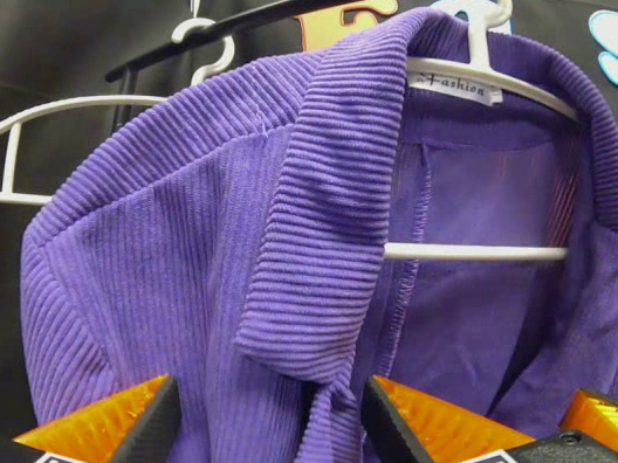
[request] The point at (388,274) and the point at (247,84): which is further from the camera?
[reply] point at (388,274)
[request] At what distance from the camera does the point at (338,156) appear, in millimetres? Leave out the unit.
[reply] 119
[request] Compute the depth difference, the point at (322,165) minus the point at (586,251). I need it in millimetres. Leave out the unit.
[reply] -40
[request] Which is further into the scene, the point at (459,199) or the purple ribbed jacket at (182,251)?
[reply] point at (459,199)
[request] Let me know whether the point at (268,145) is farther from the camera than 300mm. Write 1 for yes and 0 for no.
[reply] 0
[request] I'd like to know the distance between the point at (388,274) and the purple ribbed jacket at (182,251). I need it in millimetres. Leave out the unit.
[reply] 98
